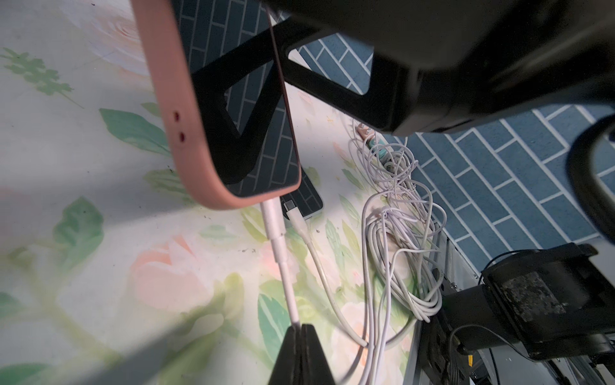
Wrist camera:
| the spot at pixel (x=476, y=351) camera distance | 29.7 cm |
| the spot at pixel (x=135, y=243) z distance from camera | 12.1 cm |
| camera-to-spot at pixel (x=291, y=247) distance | 19.5 cm |
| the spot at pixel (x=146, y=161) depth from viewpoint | 14.9 cm |
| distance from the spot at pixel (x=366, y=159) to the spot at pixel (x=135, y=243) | 42.4 cm |
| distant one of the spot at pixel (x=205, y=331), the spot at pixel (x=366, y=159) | The spot at pixel (x=366, y=159) |
